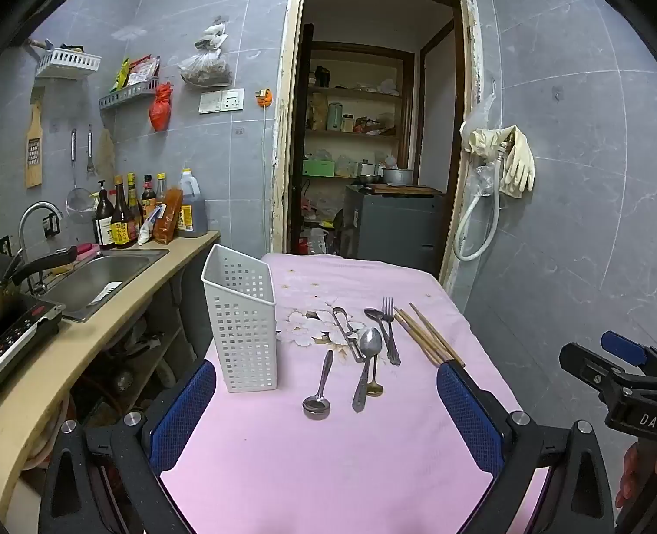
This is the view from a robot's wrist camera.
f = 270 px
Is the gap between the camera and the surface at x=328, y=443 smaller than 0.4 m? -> yes
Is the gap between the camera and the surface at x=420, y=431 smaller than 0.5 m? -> yes
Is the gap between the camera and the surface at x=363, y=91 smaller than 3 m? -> yes
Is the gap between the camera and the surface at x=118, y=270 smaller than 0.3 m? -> no
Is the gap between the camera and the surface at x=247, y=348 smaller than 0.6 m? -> yes
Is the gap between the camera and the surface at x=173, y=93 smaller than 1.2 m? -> yes
